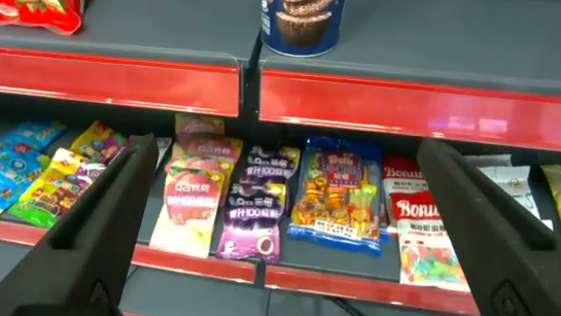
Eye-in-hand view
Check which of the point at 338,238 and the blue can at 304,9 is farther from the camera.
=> the point at 338,238
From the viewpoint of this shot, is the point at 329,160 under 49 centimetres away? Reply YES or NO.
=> NO
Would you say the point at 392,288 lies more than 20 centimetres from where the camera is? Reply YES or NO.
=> YES
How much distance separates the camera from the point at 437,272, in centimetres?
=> approx. 57.0 centimetres
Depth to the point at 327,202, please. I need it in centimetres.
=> approx. 62.2 centimetres
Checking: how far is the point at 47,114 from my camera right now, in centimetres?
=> approx. 78.8 centimetres
